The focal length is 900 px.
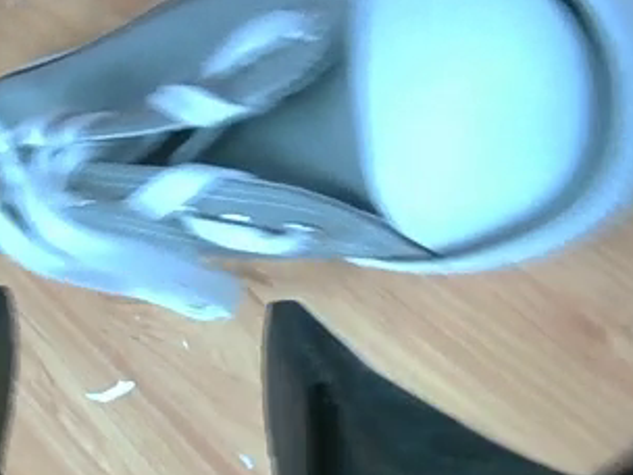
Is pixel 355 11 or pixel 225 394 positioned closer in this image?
pixel 355 11

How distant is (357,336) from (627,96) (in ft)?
0.419

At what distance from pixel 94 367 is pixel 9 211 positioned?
145mm

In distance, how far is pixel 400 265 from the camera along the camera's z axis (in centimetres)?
21.2

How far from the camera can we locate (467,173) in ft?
0.627

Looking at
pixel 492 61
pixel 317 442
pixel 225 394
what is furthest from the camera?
pixel 225 394

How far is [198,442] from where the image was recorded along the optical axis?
13.29 inches

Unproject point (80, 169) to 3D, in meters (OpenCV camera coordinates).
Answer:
(-0.062, -0.018, 0.226)

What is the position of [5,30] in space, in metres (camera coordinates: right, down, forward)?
(-0.124, -0.083, 0.338)

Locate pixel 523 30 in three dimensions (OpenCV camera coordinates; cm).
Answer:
(3.9, -4.0, 17.8)

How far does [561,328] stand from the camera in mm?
240

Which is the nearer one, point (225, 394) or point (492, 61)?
point (492, 61)

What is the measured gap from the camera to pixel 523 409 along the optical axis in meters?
0.253

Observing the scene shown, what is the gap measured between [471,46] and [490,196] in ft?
0.101

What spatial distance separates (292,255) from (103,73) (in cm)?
8.3

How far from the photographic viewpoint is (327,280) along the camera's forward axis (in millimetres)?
279

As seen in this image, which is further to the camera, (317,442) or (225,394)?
(225,394)

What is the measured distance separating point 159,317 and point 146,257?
0.100 m

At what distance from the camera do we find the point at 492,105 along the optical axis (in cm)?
18.4

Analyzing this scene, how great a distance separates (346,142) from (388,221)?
2.0cm

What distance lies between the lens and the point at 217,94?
0.687 ft

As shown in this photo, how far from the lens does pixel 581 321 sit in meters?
0.236

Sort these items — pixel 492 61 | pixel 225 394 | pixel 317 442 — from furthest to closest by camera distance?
pixel 225 394, pixel 492 61, pixel 317 442
